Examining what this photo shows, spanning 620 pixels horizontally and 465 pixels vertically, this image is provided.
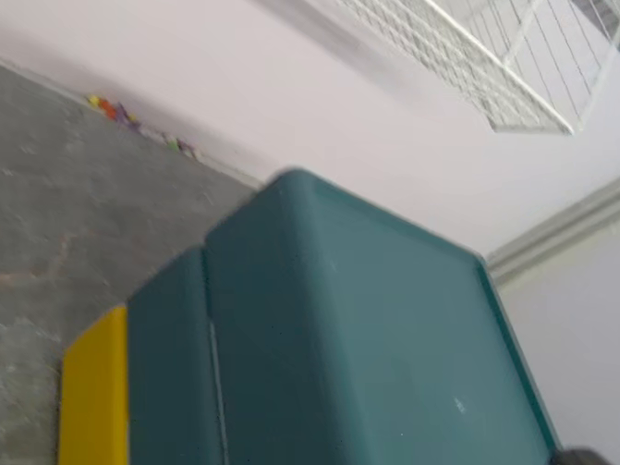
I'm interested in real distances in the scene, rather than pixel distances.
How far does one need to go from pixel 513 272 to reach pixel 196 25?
63.0cm

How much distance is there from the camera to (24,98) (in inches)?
19.29

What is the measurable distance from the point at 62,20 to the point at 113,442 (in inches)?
12.99

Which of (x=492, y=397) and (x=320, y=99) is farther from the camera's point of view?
(x=320, y=99)

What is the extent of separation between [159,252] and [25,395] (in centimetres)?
16.9

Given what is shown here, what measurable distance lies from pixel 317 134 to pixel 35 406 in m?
0.402

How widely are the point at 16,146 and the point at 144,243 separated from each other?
128 millimetres

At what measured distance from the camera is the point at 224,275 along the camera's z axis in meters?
0.322

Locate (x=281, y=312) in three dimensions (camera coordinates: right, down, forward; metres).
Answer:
(-0.014, 0.031, 0.287)

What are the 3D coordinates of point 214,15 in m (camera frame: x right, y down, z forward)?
(-0.086, -0.183, 0.532)

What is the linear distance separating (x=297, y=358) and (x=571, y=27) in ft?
1.657

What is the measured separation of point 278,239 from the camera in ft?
0.977

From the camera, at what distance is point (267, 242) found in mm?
303

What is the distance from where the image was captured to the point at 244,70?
59.3 centimetres

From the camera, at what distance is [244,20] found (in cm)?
54.5

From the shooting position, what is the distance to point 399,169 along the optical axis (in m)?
0.773

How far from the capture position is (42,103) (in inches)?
19.79

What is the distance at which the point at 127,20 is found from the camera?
0.514m

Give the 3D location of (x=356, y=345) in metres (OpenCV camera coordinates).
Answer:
(0.018, 0.042, 0.276)
